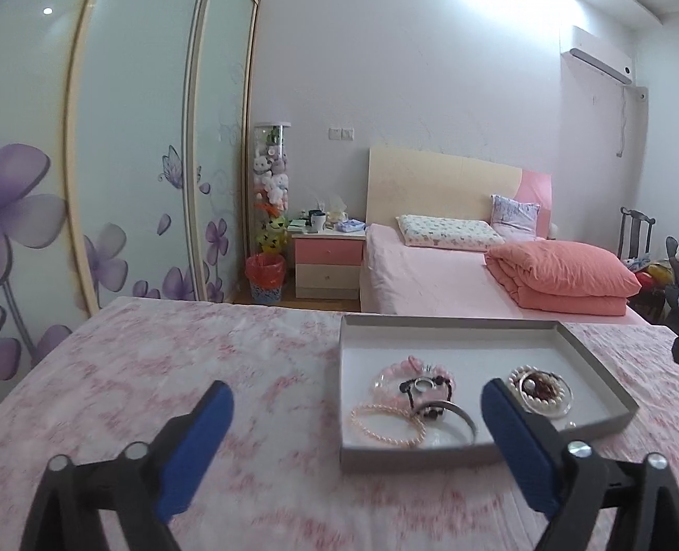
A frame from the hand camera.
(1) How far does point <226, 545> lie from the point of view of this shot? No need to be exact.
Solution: 6 inches or so.
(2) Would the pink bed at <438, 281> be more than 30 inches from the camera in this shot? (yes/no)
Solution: Yes.
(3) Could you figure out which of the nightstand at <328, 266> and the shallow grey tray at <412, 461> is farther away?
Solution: My answer is the nightstand.
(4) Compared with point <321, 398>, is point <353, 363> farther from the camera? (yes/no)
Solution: Yes.
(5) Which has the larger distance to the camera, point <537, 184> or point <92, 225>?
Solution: Point <537, 184>, I'd say.
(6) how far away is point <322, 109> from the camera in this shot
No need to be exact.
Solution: The depth is 81 inches.
